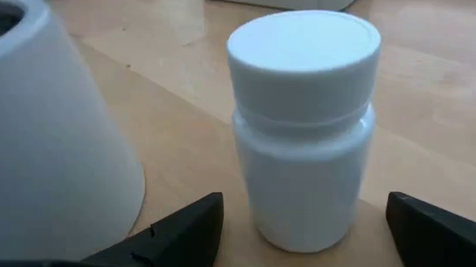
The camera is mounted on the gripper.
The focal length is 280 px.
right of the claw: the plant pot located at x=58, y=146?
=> no
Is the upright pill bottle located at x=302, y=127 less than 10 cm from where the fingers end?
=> yes
